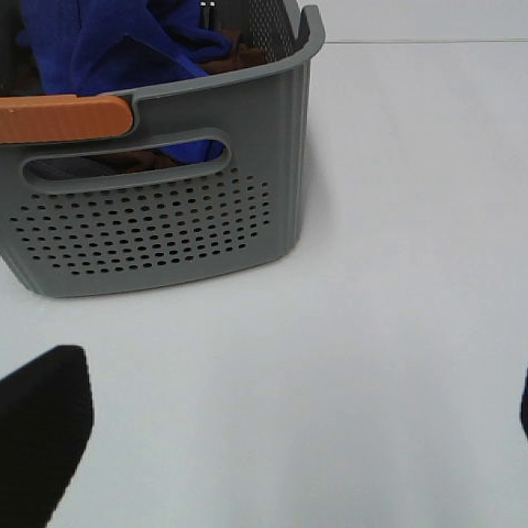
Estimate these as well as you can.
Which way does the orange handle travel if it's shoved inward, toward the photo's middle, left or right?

right

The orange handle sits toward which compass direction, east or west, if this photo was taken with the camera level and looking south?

east

